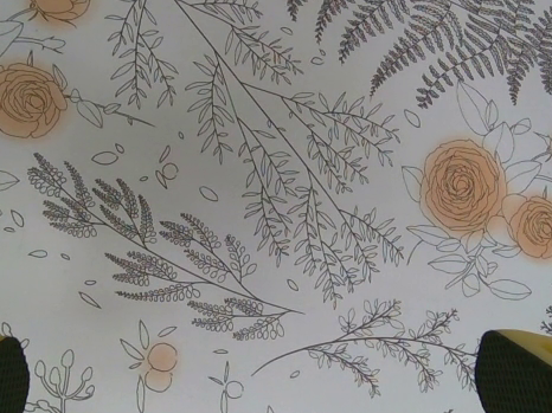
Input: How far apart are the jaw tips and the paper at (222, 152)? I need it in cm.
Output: approx. 9.4 cm
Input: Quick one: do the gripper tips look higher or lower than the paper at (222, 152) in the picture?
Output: lower
